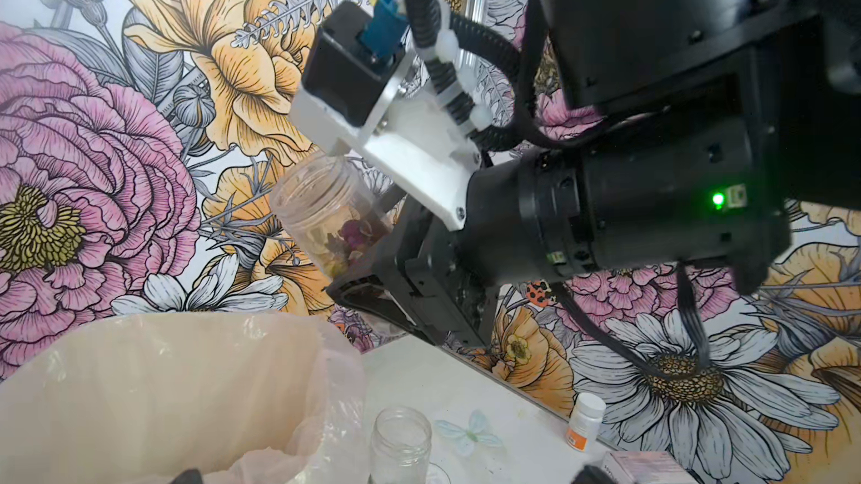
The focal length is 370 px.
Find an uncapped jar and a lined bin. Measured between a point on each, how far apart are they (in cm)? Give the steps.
Uncapped jar: pixel (321, 211), depth ≈ 21.7 cm
Lined bin: pixel (104, 372), depth ≈ 31.7 cm
Offset across the image ≈ 23.1 cm
Depth offset = 31.7 − 21.7 = 10.0 cm
Distance = √(offset across the image² + depth offset²) = √(23.1² + 10.0²) = 25.2 cm
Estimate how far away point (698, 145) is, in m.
0.128
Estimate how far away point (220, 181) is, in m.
0.548
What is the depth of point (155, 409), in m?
0.351
